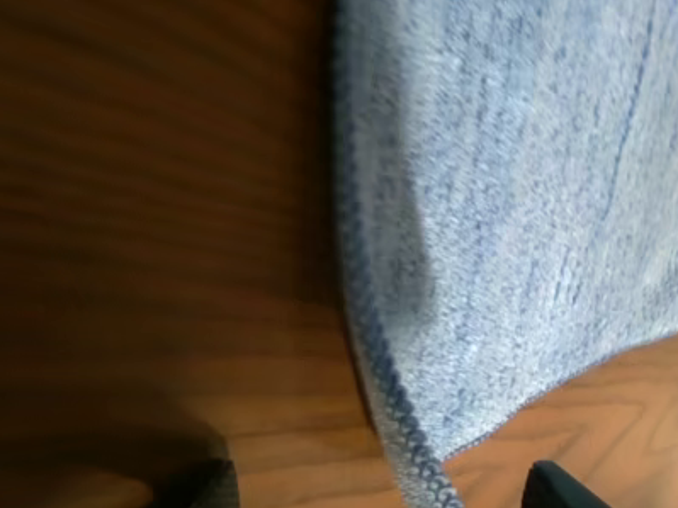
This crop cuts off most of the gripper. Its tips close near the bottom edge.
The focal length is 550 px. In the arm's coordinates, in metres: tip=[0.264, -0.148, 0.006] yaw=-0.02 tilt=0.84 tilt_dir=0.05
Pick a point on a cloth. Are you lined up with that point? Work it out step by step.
Cloth: at (553, 114)
Where the gripper would land if lowered vertically: (295, 438)
Gap right in the image ≈ 0.083 m
Gap up in the image ≈ 0.056 m
Image right, in the arm's axes = (cos(yaw), sin(yaw)) = (cos(-0.02), sin(-0.02)) = (1.000, -0.020)
Image up, in the arm's axes = (-sin(yaw), cos(yaw)) = (0.020, 1.000)
Move = gap right × image right + gap up × image up = 0.083 × (1.000, -0.020) + 0.056 × (0.020, 1.000) = (0.084, 0.054) m
Goal = tip + move = (0.264, -0.148) + (0.084, 0.054) = (0.348, -0.094) m
Length of the move = √(0.084² + 0.054²) = 0.100 m
Lined up (within 0.02 m)? 0.100 ≥ 0.02, so no
